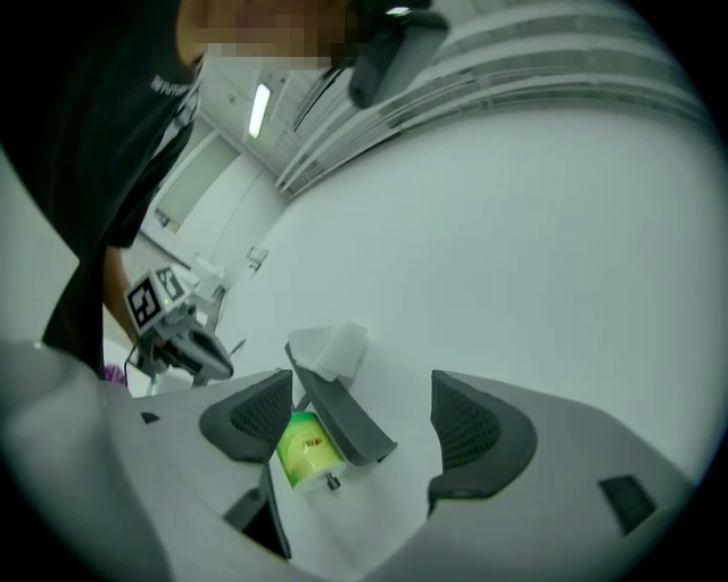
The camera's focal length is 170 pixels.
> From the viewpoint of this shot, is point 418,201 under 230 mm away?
No.
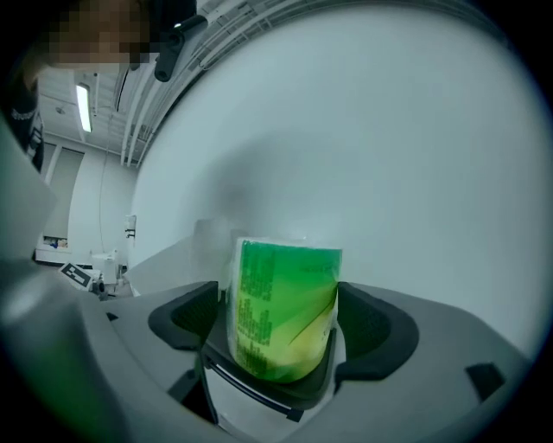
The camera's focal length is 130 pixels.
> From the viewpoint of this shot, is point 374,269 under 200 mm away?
Yes.
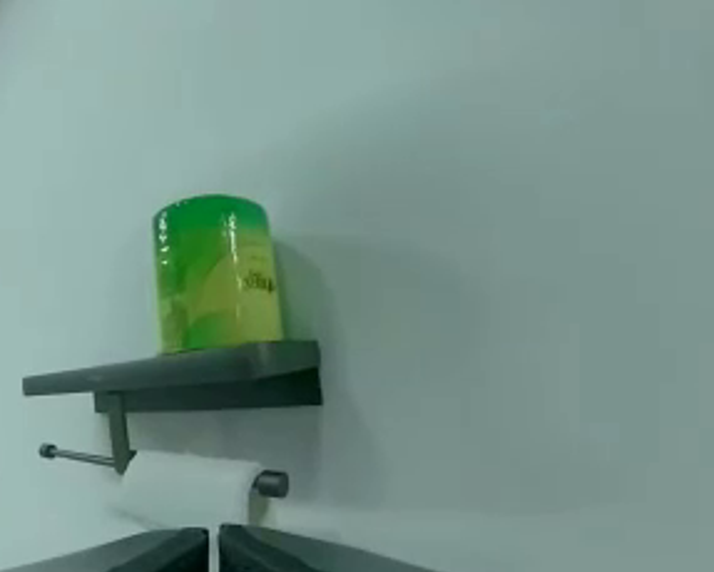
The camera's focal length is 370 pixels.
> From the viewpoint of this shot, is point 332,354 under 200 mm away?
No.
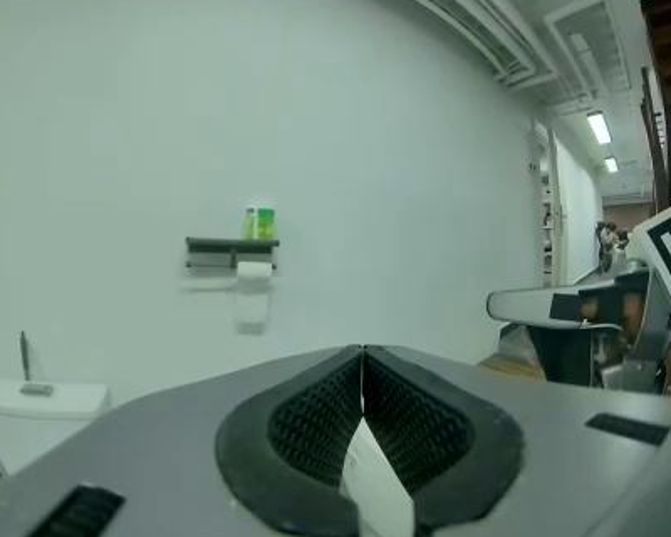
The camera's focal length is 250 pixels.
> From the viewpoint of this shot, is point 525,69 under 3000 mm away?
Yes.
